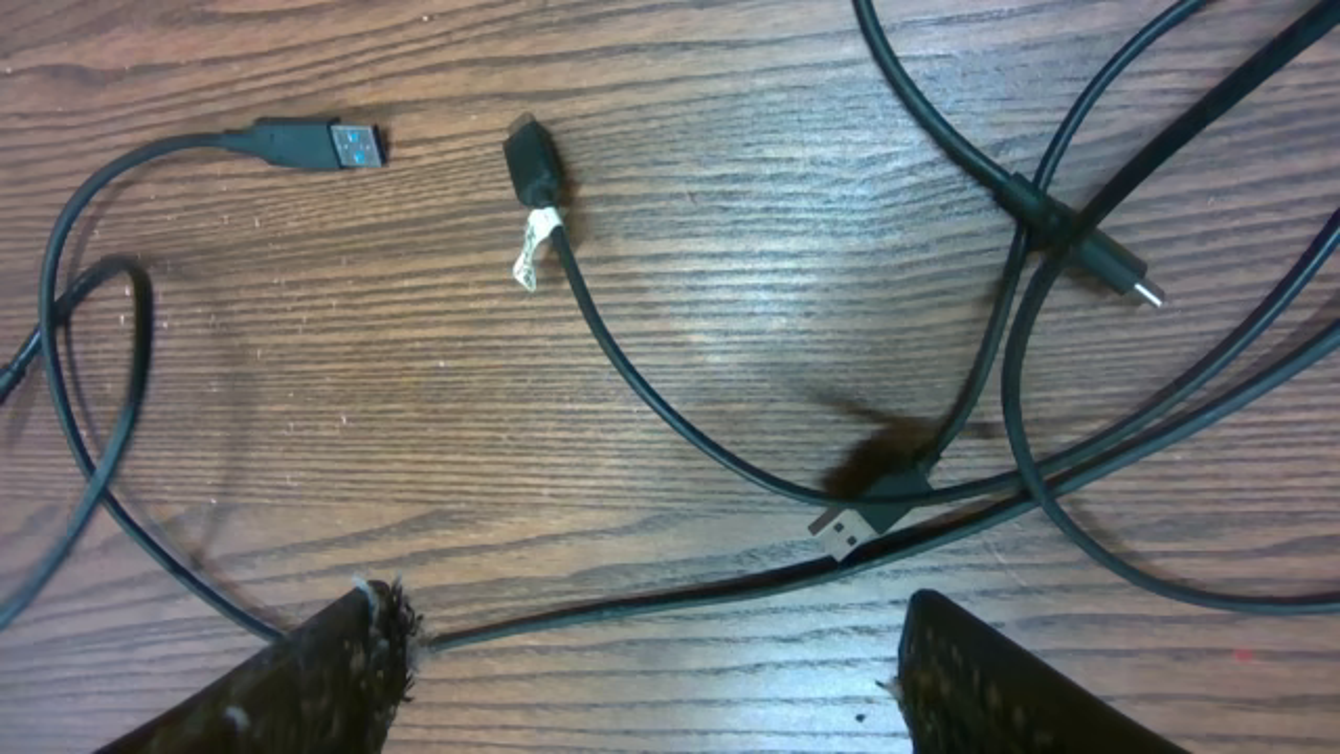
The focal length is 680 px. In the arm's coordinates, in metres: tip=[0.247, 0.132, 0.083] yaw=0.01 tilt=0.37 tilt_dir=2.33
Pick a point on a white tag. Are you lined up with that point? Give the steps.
White tag: at (541, 220)
Spot straight below the gripper: (751, 454)
Error right in the image: about -0.053 m
Error up in the image: about 0.061 m
Image right, in the arm's axes = (cos(yaw), sin(yaw)) = (cos(0.01), sin(0.01)) = (1.000, 0.010)
Image up, in the arm's axes = (-sin(yaw), cos(yaw)) = (-0.010, 1.000)
Move = error right * image right + error up * image up = -0.053 * (1.000, 0.010) + 0.061 * (-0.010, 1.000) = (-0.054, 0.060) m
Target = tip + move = (0.247, 0.132) + (-0.054, 0.060) = (0.193, 0.192) m
Length of the move = sqrt((-0.054)^2 + 0.060^2) = 0.081 m
Lined up (within 0.02 m)? 0.081 >= 0.02, so no
